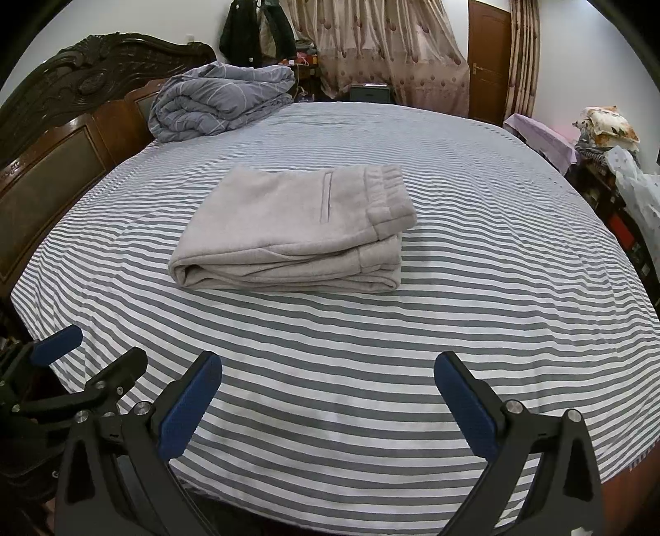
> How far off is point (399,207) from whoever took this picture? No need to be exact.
Around 237 mm
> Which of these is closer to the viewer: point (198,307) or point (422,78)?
Point (198,307)
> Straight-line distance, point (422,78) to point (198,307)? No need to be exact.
Around 3354 mm
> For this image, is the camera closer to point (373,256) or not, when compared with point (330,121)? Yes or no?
Yes
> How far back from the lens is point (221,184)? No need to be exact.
Around 346 mm
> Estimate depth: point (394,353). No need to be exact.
Around 228 mm
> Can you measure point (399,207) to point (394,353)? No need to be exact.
Around 143 mm
